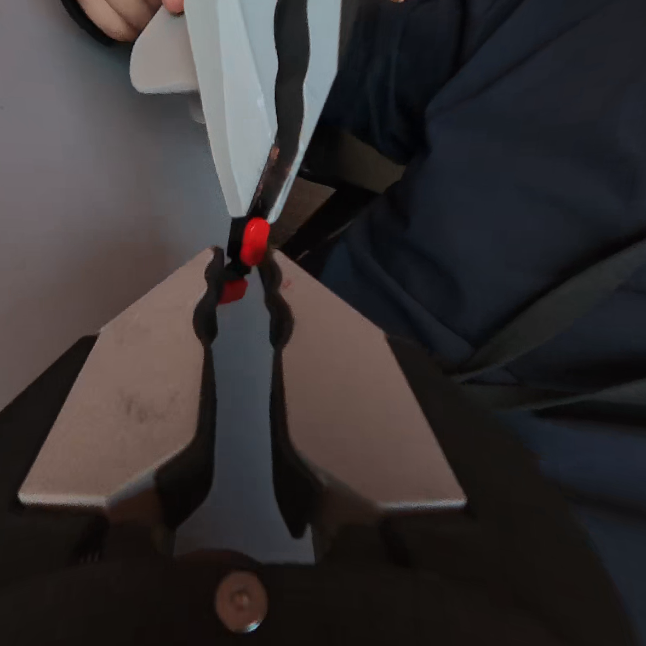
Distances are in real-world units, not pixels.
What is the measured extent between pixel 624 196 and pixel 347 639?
0.840ft

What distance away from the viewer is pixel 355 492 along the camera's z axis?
0.069m

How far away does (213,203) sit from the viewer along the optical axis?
0.703ft

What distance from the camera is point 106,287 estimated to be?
6.04 inches

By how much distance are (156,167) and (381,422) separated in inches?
6.71

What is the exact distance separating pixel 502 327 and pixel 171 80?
0.202m

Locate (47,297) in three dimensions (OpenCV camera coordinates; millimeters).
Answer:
(-95, -8, 136)

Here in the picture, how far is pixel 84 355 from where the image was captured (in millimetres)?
83

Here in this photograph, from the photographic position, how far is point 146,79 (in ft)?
0.446

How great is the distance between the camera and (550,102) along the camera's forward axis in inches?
10.56

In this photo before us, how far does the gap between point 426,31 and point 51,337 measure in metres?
0.358

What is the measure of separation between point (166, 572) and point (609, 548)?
0.228 metres

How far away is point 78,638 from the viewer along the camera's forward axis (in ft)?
0.148

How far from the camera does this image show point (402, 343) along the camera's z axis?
99mm

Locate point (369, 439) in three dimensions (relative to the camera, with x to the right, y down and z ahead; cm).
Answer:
(0.6, 1.9, 7.7)

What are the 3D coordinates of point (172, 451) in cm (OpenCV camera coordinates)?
(-2.5, 2.0, 6.8)

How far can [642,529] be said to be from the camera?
22.1 centimetres
